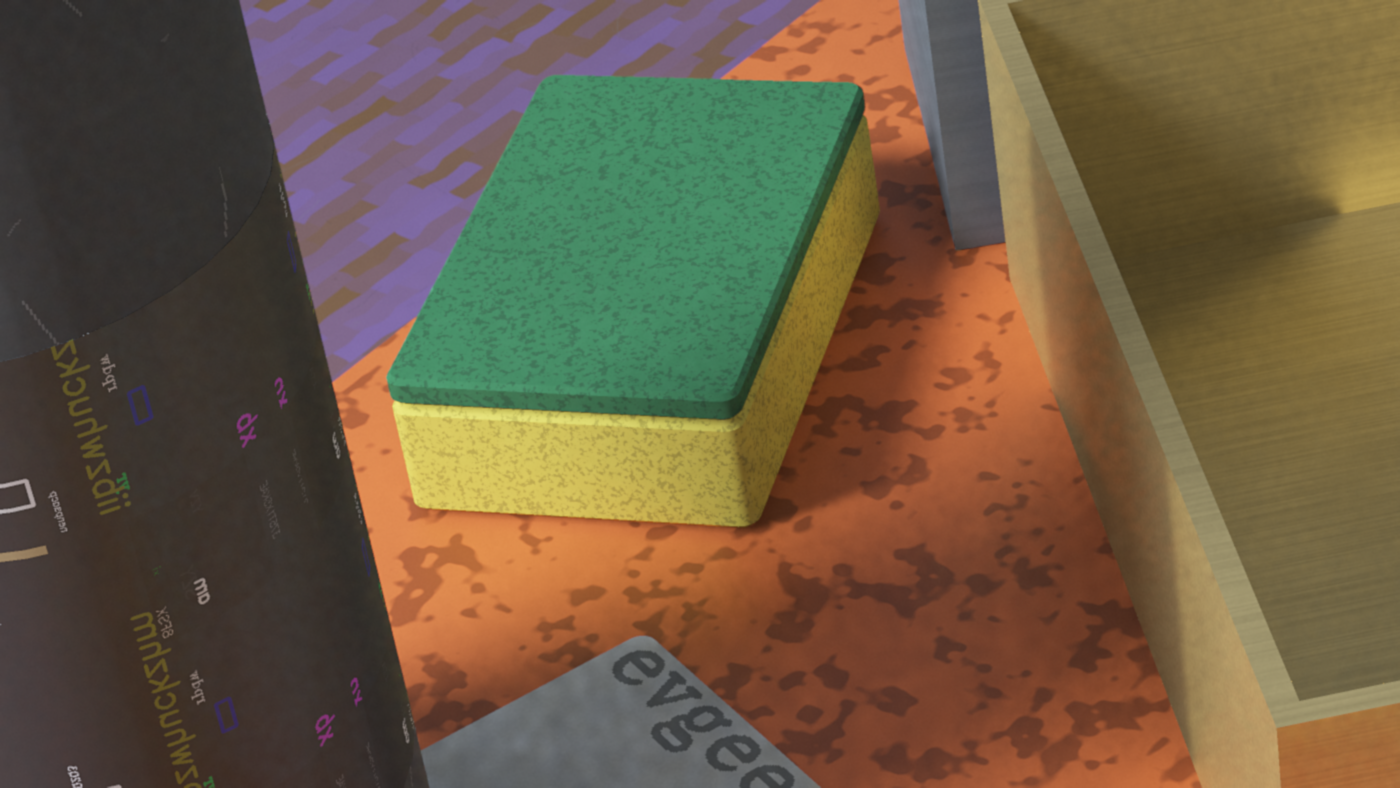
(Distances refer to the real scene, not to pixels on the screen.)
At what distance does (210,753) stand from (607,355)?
0.17 meters

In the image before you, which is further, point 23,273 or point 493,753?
point 493,753

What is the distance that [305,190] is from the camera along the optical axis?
2.16 meters

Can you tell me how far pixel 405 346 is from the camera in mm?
761

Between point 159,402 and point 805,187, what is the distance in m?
0.24

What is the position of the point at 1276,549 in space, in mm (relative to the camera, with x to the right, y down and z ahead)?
(104, 28, 723)

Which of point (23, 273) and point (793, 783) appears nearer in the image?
point (23, 273)

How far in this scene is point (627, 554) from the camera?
2.471ft

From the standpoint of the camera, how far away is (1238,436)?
0.75 m

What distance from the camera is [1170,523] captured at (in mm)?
656

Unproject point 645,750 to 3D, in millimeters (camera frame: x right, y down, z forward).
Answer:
(-10, 63, 707)

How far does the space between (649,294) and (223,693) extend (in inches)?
7.26

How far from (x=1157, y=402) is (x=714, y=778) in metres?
0.11

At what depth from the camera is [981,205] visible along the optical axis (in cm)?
81.1

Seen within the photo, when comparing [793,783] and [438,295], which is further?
[438,295]

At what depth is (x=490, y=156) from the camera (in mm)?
2162

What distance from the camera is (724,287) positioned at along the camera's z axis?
762 millimetres

